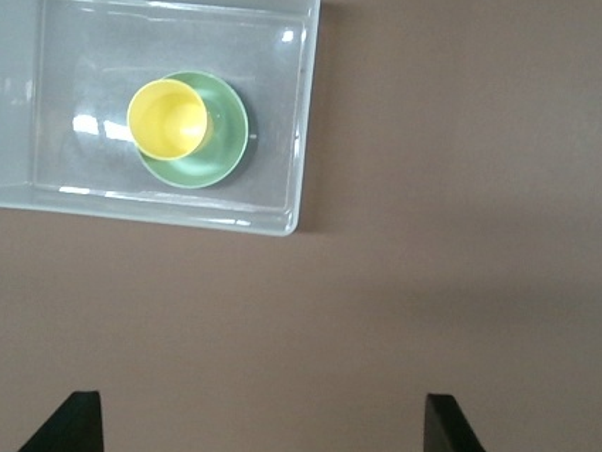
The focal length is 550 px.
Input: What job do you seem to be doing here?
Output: It looks like I'm placing dishes into a bin or taking them out, though one photo can't show which.
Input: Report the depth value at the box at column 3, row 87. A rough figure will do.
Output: 56 cm
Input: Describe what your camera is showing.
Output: Looking down at a plain brown surface, I see part of a clear plastic bin at the upper left with a yellow cup sitting on a green dish inside it, and my two dark gripper tips at the bottom edge.
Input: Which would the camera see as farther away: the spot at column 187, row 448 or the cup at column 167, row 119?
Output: the spot at column 187, row 448
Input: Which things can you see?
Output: I can see a yellow cup, a round green dish, a clear plastic bin, a brown surface and the dark tips of my gripper.
